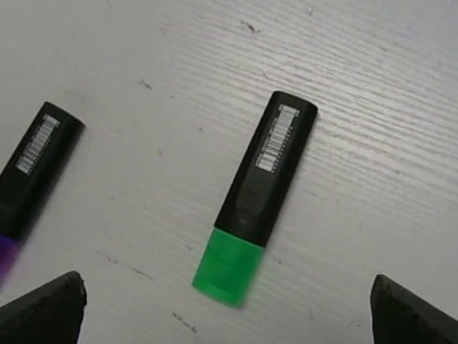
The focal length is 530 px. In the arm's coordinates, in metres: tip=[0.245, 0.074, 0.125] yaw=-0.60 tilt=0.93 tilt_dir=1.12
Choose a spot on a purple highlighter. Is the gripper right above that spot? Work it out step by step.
Purple highlighter: at (8, 213)
Where the gripper would land: (279, 268)
Offset right in the image ≈ -0.141 m
Offset up in the image ≈ 0.027 m
Image right, in the arm's axes = (cos(yaw), sin(yaw)) = (cos(-0.60), sin(-0.60)) = (0.825, -0.565)
Image up, in the arm's axes = (-sin(yaw), cos(yaw)) = (0.565, 0.825)
Move = offset right * image right + offset up * image up = -0.141 * (0.825, -0.565) + 0.027 * (0.565, 0.825) = (-0.101, 0.102) m
New position = tip + move = (0.245, 0.074) + (-0.101, 0.102) = (0.144, 0.176) m
Distance to move = sqrt((-0.101)^2 + 0.102^2) = 0.144 m
Lined up (within 0.02 m)? 0.144 >= 0.02, so no
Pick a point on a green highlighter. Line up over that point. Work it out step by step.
Green highlighter: at (249, 213)
Where the gripper would land: (279, 268)
Offset right in the image ≈ -0.012 m
Offset up in the image ≈ 0.027 m
Image right, in the arm's axes = (cos(yaw), sin(yaw)) = (cos(-0.60), sin(-0.60)) = (0.825, -0.565)
Image up, in the arm's axes = (-sin(yaw), cos(yaw)) = (0.565, 0.825)
Move = offset right * image right + offset up * image up = -0.012 * (0.825, -0.565) + 0.027 * (0.565, 0.825) = (0.005, 0.029) m
New position = tip + move = (0.245, 0.074) + (0.005, 0.029) = (0.250, 0.103) m
Distance to move = sqrt(0.005^2 + 0.029^2) = 0.029 m
Lined up before moving (within 0.02 m)? 0.029 >= 0.02, so no
